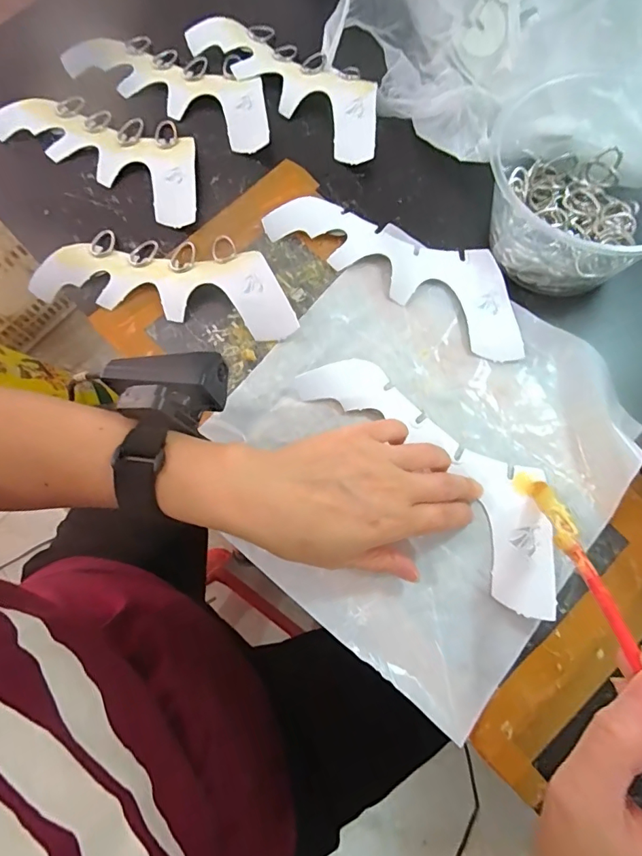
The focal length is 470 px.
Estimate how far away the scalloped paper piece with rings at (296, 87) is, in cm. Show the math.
Endpoints: (194, 24), (374, 156)
Real size ≈ 20.1 cm
Apparent size = √((374 - 194)² + (156 - 24)²) = 223 px
Distance = focal length · real size / apparent size = 470 · 20.1 / 223 = 42.4 cm
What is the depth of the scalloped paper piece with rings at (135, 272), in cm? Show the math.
Endpoints: (32, 275), (298, 324)
Real size ≈ 21.2 cm
Apparent size = √((298 - 32)² + (324 - 275)²) = 270 px
Distance = focal length · real size / apparent size = 470 · 21.2 / 270 = 36.9 cm
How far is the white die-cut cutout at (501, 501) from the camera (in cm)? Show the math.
Endpoints: (316, 368), (556, 616)
Real size ≈ 23.8 cm
Apparent size = √((556 - 316)² + (616 - 368)²) = 345 px
Distance = focal length · real size / apparent size = 470 · 23.8 / 345 = 32.4 cm
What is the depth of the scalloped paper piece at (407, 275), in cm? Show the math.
Endpoints: (271, 212), (524, 353)
Real size ≈ 22.9 cm
Apparent size = √((524 - 271)² + (353 - 212)²) = 290 px
Distance = focal length · real size / apparent size = 470 · 22.9 / 290 = 37.1 cm
